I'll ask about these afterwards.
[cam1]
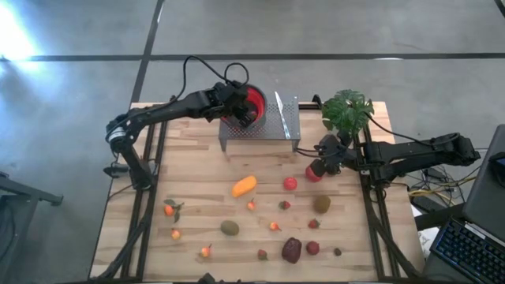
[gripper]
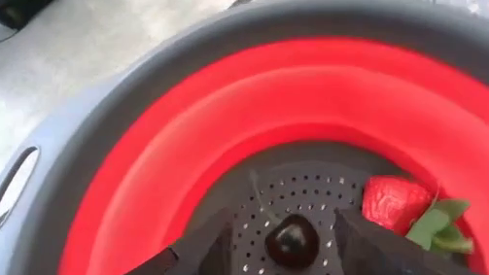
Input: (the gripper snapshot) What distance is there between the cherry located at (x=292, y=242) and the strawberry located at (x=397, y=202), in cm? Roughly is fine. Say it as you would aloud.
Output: Five centimetres
